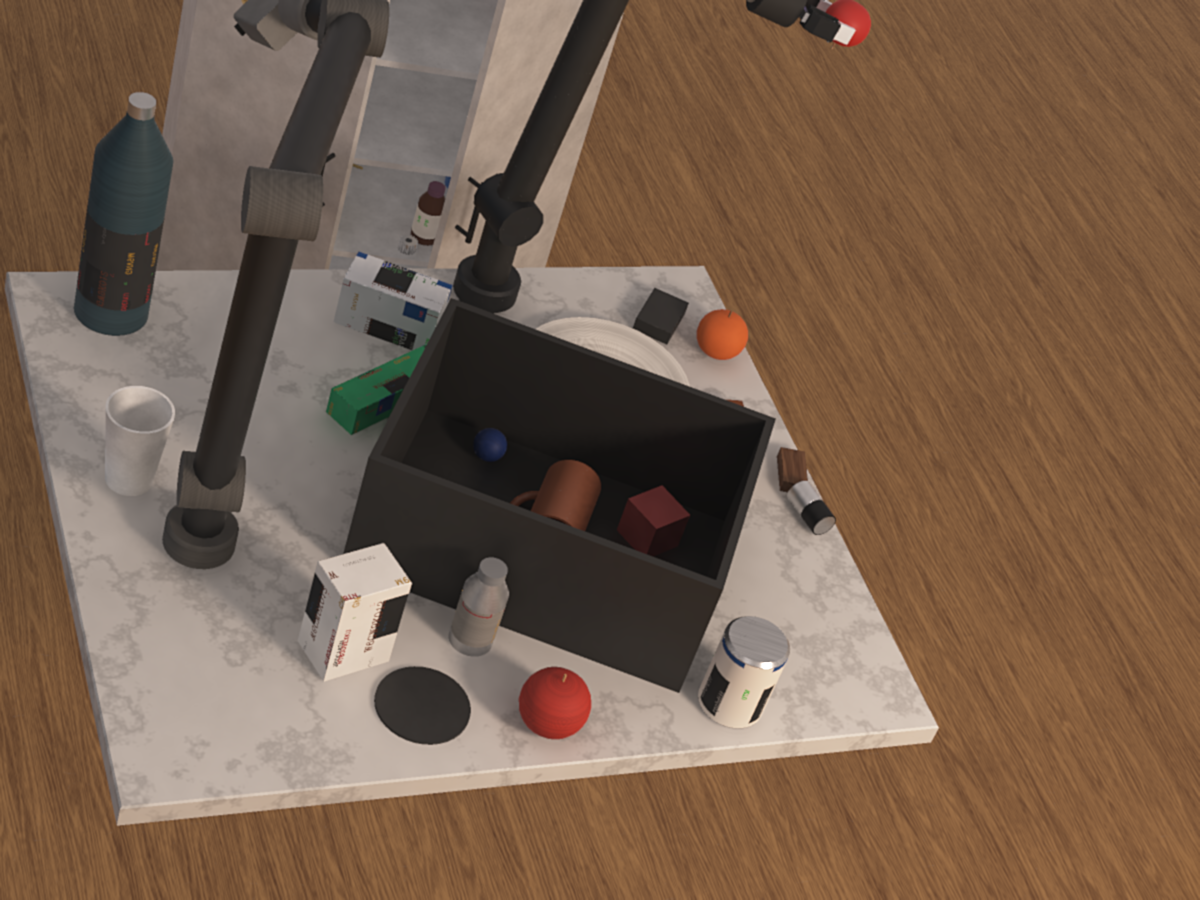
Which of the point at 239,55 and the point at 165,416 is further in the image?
the point at 239,55

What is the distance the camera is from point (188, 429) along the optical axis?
2651 mm

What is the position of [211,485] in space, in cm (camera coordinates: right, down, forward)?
(-40.7, 3.7, 242.6)

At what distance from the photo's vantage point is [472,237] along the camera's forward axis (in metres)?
3.710

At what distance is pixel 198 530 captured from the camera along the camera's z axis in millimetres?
2480

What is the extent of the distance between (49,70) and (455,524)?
2379mm

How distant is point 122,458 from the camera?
2507mm

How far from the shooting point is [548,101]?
275.9cm

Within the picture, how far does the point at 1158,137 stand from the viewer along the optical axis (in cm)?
540.3

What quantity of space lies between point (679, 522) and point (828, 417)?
1717mm

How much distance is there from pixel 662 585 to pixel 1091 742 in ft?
5.500

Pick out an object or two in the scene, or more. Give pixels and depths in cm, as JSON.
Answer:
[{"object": "can", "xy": [743, 672], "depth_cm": 246.8}, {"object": "box", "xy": [353, 611], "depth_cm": 236.9}]

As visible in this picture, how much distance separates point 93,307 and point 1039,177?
2.934 m

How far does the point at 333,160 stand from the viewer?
3619 mm

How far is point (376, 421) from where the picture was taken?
8.972 feet

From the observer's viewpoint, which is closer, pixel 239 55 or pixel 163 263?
pixel 239 55

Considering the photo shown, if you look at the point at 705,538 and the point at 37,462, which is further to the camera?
the point at 37,462

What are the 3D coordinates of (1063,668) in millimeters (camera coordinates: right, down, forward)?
(805, 380, 4019)
